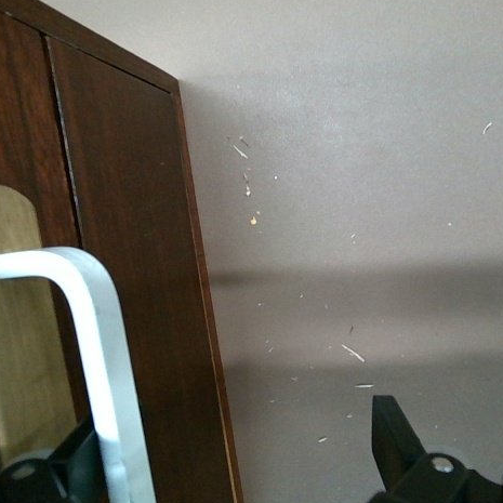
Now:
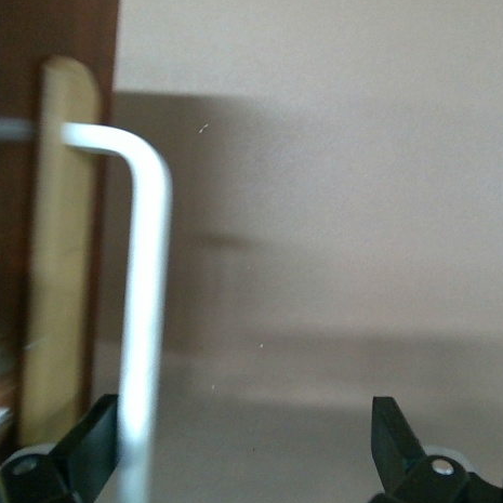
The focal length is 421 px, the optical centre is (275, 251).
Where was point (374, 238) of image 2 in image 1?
out of view
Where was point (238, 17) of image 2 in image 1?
out of view
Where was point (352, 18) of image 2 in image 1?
out of view
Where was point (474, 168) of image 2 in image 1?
out of view
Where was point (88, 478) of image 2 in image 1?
on the gripper
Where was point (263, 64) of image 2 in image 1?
out of view
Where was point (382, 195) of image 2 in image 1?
out of view
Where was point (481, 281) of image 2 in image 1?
out of view
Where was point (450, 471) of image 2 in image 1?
on the gripper
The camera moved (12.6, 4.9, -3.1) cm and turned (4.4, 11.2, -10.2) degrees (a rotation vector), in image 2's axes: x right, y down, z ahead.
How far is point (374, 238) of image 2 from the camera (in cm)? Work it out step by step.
In image 1: out of view, so can't triangulate
Depth by eye ≈ 27.3 cm
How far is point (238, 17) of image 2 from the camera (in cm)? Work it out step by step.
In image 1: out of view, so can't triangulate
Depth by eye ≈ 27.5 cm
